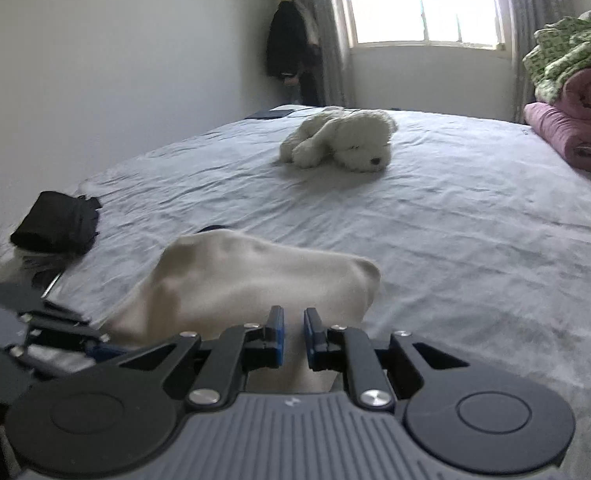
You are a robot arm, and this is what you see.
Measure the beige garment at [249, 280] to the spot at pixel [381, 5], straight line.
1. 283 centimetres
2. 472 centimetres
1
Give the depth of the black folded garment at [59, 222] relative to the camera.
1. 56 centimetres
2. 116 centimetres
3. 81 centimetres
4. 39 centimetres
4
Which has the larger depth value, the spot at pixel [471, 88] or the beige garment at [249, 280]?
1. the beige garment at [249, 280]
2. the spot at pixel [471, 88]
2
